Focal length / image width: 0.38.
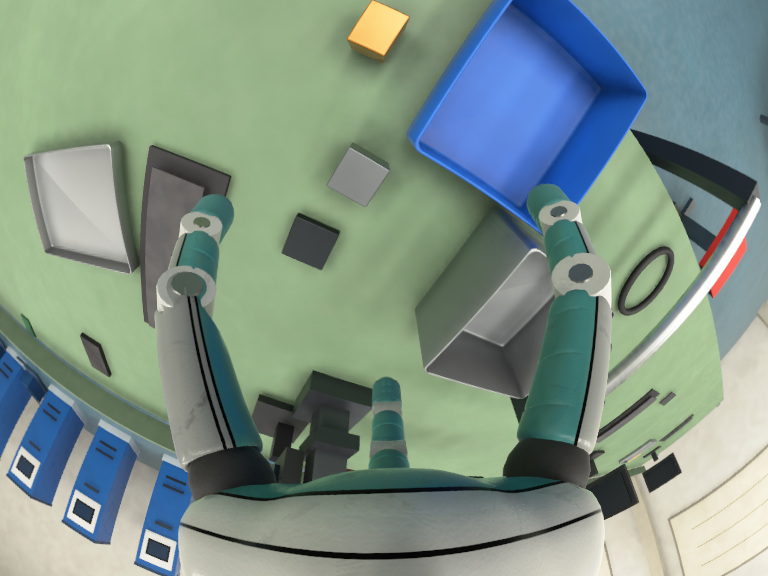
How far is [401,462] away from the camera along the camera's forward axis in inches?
4.43

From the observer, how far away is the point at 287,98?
26.6 cm

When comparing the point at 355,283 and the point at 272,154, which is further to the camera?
the point at 355,283

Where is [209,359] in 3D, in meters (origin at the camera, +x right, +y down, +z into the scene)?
(-0.039, 0.016, 0.055)

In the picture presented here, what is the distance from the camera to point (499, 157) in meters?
0.307

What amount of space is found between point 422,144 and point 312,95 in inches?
5.36

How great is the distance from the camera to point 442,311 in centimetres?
36.0

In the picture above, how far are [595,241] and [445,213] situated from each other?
0.261m

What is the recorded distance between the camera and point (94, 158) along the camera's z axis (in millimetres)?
260

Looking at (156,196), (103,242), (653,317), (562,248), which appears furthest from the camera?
(653,317)

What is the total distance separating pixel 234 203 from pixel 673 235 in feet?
2.496

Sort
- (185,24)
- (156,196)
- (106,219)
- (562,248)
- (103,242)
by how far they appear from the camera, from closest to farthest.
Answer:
(562,248), (185,24), (156,196), (106,219), (103,242)

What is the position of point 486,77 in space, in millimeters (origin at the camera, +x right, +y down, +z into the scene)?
(114, -234, 251)

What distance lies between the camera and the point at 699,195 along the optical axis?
1.004 m

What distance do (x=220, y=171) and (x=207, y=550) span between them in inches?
15.06

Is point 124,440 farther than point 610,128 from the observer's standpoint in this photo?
Yes

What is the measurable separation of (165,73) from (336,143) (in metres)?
0.257

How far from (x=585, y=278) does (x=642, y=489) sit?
647.0cm

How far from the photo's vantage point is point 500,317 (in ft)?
1.498

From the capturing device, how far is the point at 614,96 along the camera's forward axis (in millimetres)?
216

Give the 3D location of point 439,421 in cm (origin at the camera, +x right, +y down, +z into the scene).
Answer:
(13.7, 33.0, 66.1)

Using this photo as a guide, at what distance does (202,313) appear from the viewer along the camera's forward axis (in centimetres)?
6.3

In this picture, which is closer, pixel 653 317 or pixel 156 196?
pixel 156 196
